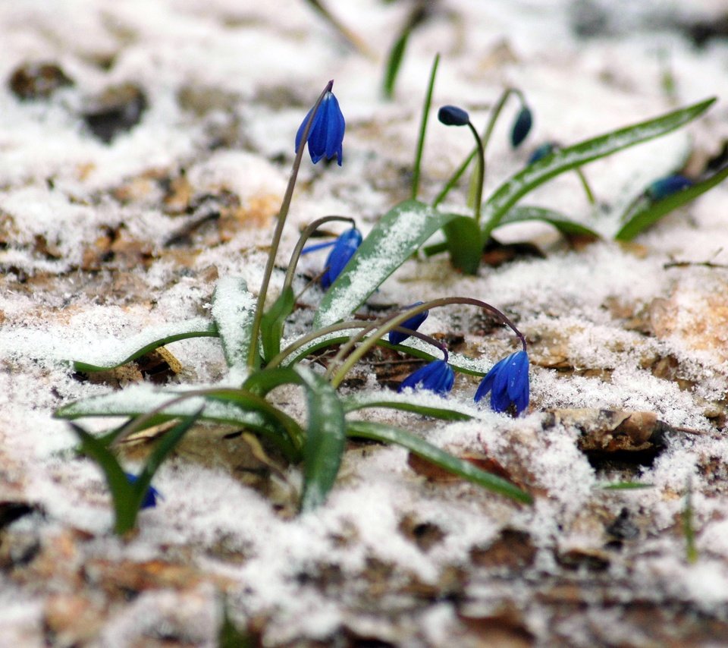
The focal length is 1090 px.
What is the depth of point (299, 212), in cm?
33.4
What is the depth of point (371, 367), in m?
0.267
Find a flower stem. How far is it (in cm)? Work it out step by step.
Pixel: (280, 231)
Endpoints: (248, 366), (330, 81)
Size in the image = sqrt((330 - 248)^2 + (366 - 81)^2) = 297 px
Physical size: about 6.5 cm
Distance from the camera = focal length * physical size / size in the image = 1090 * 6.5 / 297 = 23.9 cm
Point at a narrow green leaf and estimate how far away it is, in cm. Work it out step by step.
Pixel: (186, 407)
Endpoints: (61, 407), (283, 426)
Size in the image = sqrt((283 - 61)^2 + (426 - 407)^2) = 223 px
Physical size: about 4.6 cm
Distance from the camera = focal length * physical size / size in the image = 1090 * 4.6 / 223 = 22.5 cm
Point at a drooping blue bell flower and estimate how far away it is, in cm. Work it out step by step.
Pixel: (324, 130)
Endpoints: (315, 163), (330, 91)
Size in the image = sqrt((330 - 315)^2 + (163 - 91)^2) = 74 px
Physical size: about 1.6 cm
Distance from the camera = focal length * physical size / size in the image = 1090 * 1.6 / 74 = 23.6 cm
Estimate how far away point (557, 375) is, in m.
0.267
